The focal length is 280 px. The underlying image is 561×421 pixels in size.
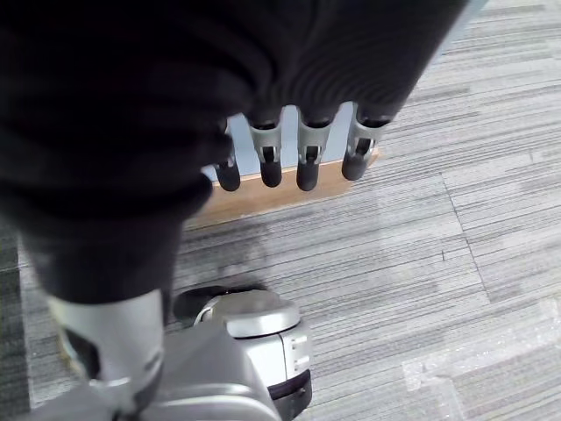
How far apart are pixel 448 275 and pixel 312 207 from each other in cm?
32.3

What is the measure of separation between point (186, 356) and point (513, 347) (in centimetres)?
69.9

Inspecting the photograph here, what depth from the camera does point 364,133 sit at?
13.9 cm

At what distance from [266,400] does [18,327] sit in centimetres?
59.7

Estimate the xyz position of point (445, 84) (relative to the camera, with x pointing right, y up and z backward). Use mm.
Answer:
(433, 342, -671)

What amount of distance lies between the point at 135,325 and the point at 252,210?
50.5 cm

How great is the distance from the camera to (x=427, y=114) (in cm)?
65.4

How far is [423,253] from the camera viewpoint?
0.600m

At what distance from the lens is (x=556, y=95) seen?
0.673m

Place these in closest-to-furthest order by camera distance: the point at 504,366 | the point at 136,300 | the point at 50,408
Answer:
the point at 136,300 → the point at 50,408 → the point at 504,366

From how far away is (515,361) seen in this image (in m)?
0.565

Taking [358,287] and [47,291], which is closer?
[47,291]

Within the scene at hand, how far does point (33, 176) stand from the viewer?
49mm

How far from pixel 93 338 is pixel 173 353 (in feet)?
0.449

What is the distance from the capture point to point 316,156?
0.677 ft

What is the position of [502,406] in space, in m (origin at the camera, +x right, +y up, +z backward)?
(0.474, -0.365, -0.550)

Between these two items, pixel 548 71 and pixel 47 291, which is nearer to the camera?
pixel 47 291

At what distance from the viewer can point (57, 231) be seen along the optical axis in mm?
54

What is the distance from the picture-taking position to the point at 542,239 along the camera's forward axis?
0.608 metres

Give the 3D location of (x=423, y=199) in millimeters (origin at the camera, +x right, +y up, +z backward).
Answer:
(350, 58, -621)

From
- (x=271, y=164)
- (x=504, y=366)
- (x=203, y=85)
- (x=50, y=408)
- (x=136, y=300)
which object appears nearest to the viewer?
(x=203, y=85)

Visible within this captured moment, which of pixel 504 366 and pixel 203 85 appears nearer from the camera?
pixel 203 85

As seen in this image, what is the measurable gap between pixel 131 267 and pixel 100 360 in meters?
0.033
